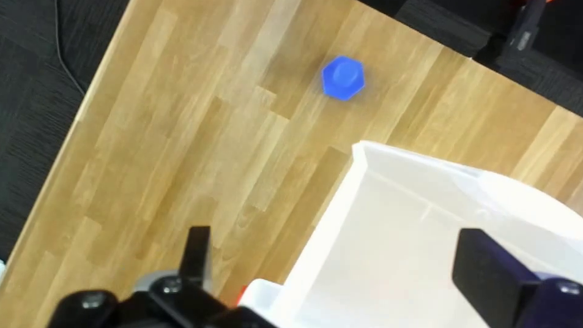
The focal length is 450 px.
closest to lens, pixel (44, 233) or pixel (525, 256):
pixel (525, 256)
